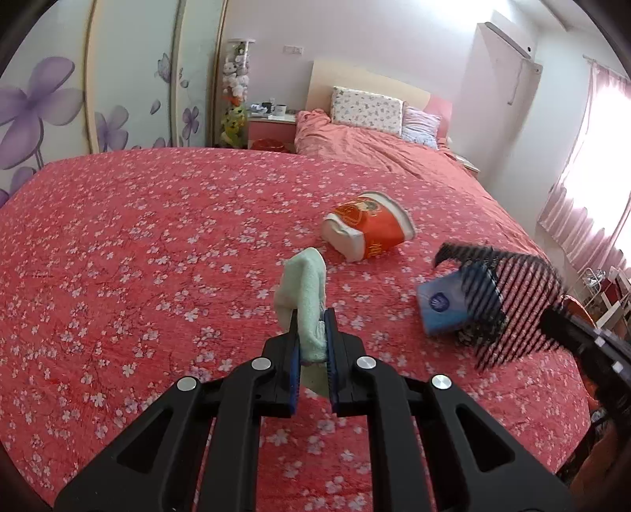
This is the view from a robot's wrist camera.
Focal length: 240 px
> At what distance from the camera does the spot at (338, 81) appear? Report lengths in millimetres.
1769 mm
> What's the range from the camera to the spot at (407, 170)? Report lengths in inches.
53.0 in
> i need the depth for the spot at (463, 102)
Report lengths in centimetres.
192.0 cm
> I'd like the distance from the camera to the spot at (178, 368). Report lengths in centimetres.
13.8 cm
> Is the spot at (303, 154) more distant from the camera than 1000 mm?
yep
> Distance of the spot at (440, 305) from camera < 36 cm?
yep
